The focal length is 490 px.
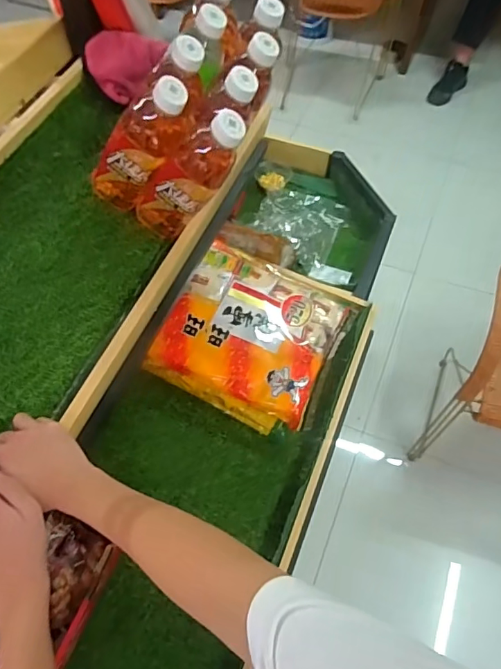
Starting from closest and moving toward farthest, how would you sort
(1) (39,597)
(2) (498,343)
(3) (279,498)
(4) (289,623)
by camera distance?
(4) (289,623), (1) (39,597), (3) (279,498), (2) (498,343)

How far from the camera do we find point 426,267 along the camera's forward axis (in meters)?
2.116

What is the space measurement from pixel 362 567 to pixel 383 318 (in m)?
0.949

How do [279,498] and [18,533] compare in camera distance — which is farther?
[279,498]

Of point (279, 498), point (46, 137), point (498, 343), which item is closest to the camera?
point (46, 137)

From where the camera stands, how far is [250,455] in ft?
3.215

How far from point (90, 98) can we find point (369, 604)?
1.416m

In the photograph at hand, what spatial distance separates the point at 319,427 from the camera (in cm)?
100.3

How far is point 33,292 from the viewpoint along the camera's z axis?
67.4cm

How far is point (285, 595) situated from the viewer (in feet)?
1.017

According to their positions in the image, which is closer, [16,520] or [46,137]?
[16,520]

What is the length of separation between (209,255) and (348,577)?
3.290 feet

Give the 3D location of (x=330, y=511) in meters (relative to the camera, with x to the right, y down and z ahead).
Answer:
(0.250, 0.563, 1.513)

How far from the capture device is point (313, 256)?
126.0 cm

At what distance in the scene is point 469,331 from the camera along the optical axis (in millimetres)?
1817

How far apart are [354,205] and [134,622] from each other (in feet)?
3.901

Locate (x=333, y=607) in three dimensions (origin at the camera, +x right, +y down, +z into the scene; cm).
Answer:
(5.2, 17.2, 29.5)

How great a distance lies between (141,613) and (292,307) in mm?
666

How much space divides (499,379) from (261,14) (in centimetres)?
112.7

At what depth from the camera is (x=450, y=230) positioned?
87.86 inches

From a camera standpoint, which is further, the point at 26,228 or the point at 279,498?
the point at 279,498

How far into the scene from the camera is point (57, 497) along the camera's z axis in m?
0.481

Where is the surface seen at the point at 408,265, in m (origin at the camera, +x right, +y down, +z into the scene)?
(0.646, -0.272, 2.125)
